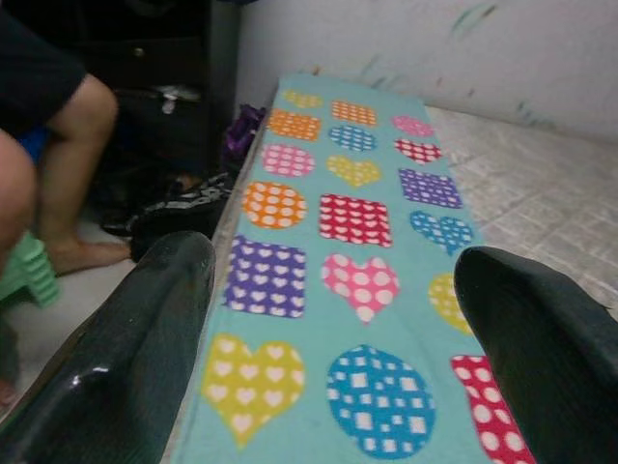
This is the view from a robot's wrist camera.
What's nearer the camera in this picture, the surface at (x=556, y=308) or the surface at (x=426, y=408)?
the surface at (x=556, y=308)
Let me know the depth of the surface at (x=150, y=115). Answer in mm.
999 mm or so.
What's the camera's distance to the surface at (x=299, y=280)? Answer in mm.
It's 569 mm away.
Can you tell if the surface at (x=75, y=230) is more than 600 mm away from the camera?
Yes
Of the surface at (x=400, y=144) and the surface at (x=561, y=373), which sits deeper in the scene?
The surface at (x=400, y=144), by depth.
